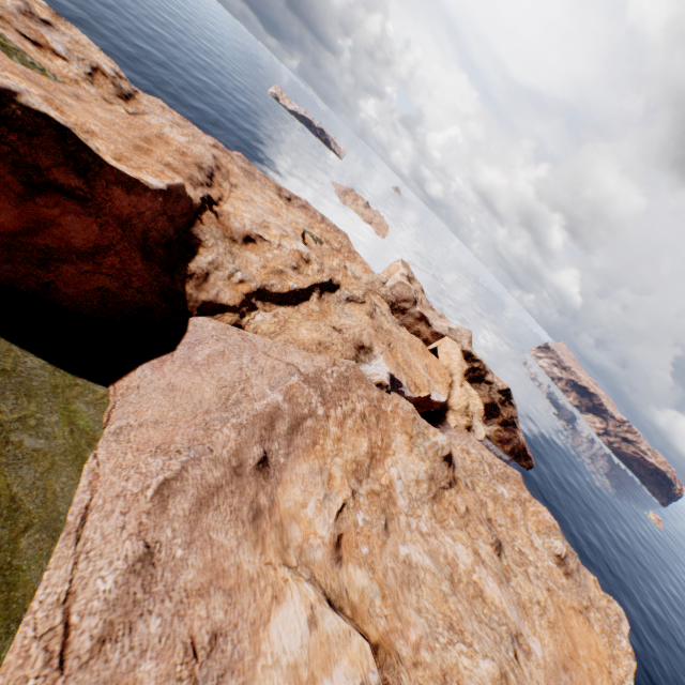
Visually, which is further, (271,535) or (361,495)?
(361,495)

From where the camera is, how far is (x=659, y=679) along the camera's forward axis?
5644 cm

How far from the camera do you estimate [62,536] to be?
11562mm

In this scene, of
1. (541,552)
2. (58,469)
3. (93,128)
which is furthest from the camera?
(541,552)

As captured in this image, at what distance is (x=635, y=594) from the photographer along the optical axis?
72812 mm

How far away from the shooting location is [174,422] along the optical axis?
17.7 metres

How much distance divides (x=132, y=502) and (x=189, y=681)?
236 inches

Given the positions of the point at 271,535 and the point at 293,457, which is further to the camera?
the point at 293,457

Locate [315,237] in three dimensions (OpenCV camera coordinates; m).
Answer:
(-4.59, -17.72, 57.56)

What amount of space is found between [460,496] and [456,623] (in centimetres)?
1211

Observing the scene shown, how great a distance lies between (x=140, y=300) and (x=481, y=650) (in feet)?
92.5

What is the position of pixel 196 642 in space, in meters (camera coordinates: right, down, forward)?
(-4.86, 9.98, 11.39)

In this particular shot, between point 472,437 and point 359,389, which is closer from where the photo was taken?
point 359,389

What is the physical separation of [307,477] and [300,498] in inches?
54.3

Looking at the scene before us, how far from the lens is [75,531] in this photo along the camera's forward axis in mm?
11773

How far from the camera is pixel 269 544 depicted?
15875 mm

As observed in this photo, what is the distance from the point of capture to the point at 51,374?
15.1m

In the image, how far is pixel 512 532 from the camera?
33906mm

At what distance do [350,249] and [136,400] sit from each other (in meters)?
56.4

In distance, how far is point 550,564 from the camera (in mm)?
33062

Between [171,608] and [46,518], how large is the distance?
518 cm

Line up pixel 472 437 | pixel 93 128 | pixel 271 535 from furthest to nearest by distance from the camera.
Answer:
pixel 472 437 → pixel 93 128 → pixel 271 535

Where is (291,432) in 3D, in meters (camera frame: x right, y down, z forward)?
(-3.06, 5.45, 20.62)
